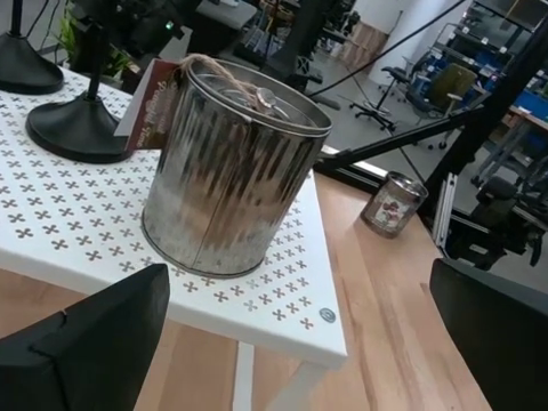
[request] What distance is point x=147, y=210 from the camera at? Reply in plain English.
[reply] Approximately 19.9 cm.
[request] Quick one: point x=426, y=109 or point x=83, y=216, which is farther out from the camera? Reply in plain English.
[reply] Point x=426, y=109 is further.
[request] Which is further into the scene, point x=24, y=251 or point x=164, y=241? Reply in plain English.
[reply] That's point x=164, y=241.
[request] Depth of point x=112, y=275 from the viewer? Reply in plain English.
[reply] Maybe 16.8 cm.
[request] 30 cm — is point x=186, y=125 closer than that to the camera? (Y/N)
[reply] Y
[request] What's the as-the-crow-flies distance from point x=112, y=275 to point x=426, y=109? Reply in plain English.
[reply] Somewhere around 485.4 cm.
